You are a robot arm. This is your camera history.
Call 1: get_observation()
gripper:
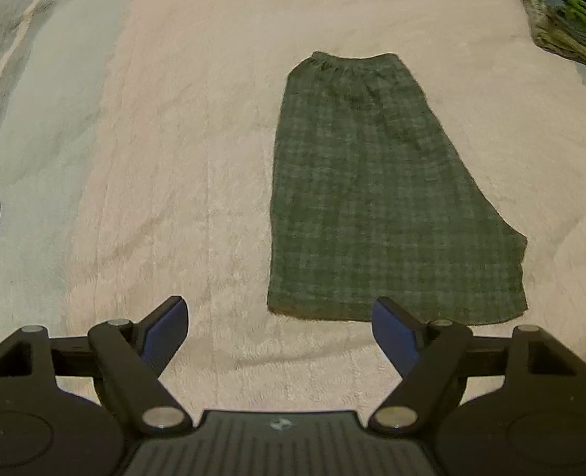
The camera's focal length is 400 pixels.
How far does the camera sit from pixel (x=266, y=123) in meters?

0.504 metres

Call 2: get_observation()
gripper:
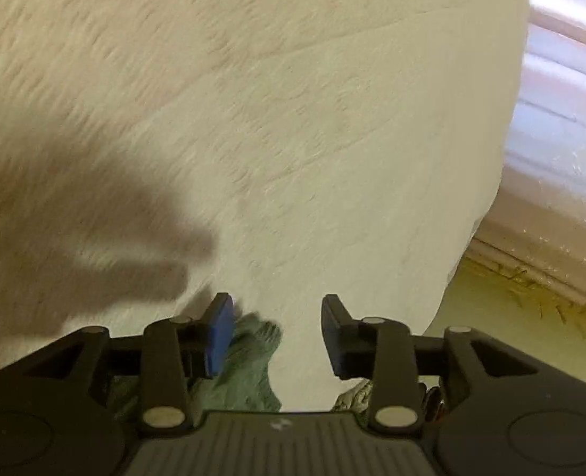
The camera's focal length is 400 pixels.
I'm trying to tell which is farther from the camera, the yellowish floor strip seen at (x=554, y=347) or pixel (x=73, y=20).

The yellowish floor strip seen at (x=554, y=347)

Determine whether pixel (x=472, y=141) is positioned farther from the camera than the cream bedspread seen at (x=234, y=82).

Yes

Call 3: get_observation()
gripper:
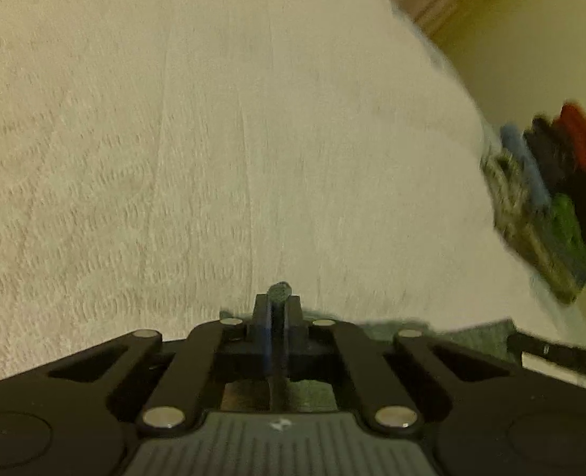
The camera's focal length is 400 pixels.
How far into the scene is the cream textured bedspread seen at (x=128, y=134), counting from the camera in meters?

0.254 metres

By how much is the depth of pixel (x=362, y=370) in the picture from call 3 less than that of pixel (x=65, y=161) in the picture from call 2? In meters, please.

0.032 metres

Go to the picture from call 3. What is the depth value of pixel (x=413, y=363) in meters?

0.080 metres

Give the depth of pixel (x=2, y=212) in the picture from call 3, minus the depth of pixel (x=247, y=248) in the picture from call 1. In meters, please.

-0.257 metres

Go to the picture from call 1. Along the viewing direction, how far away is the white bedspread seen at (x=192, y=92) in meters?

0.535 metres

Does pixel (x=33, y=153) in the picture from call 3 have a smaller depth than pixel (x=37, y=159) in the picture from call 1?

Yes

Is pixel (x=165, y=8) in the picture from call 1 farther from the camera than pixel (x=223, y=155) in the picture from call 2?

Yes

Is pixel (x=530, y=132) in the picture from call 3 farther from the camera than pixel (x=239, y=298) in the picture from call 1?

Yes

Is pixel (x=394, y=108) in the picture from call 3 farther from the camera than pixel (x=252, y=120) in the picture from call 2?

Yes

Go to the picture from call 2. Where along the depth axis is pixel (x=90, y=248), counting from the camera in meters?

0.132 metres

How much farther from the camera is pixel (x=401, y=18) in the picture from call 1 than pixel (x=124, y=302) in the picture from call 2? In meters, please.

0.450 metres

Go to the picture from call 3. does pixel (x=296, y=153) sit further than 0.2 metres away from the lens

Yes

